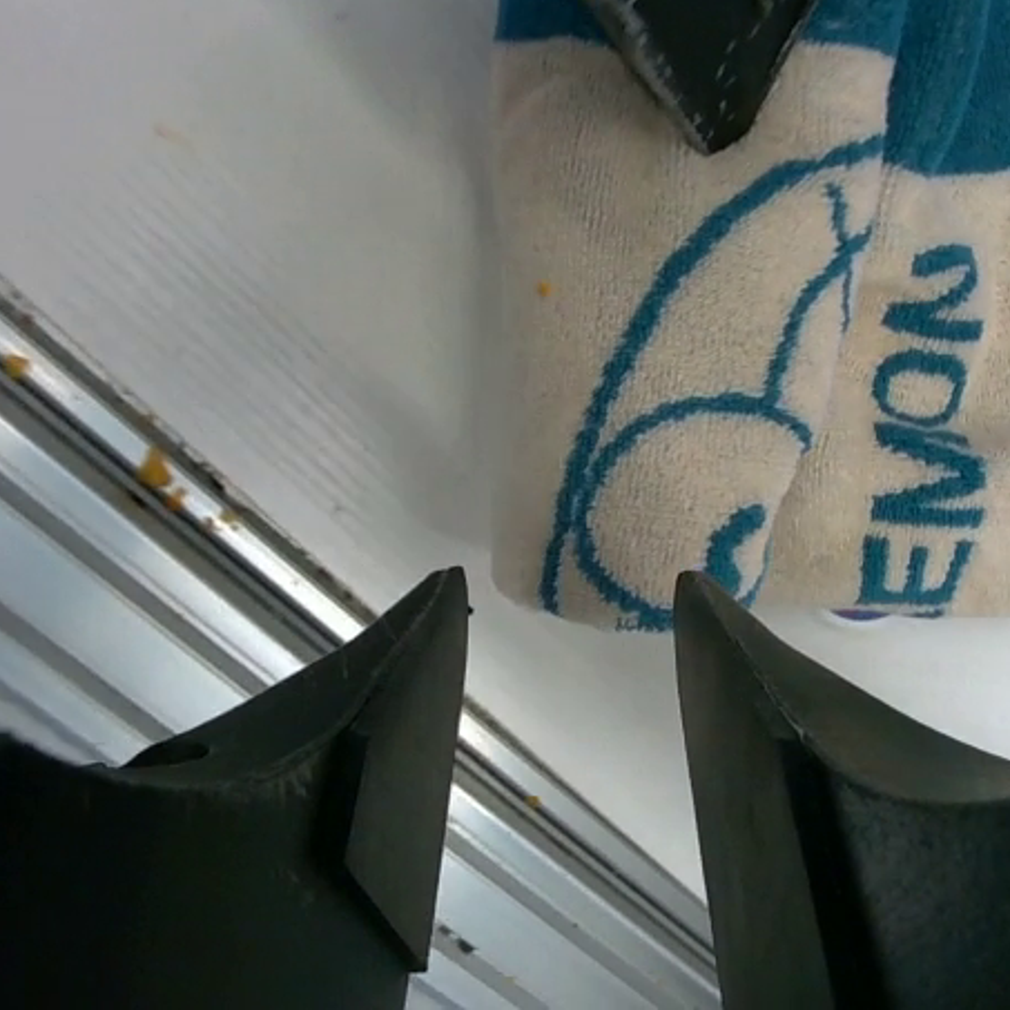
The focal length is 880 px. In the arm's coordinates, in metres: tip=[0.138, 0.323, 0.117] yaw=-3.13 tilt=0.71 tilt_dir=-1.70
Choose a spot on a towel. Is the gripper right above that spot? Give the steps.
Towel: at (904, 353)
Where the gripper would land: (549, 541)
Offset right in the picture ≈ 0.094 m
Offset up in the picture ≈ 0.039 m
Picture right, in the arm's axes = (cos(yaw), sin(yaw)) = (cos(-3.13), sin(-3.13)) = (-1.000, -0.012)
Picture up, in the arm's axes = (-sin(yaw), cos(yaw)) = (0.012, -1.000)
Move = offset right × picture right + offset up × picture up = 0.094 × (-1.000, -0.012) + 0.039 × (0.012, -1.000) = (-0.094, -0.040) m
New position = tip + move = (0.138, 0.323) + (-0.094, -0.040) = (0.044, 0.283) m
Distance to move = √((-0.094)² + (-0.040)²) = 0.102 m
Lined up (within 0.02 m)? 0.102 ≥ 0.02, so no
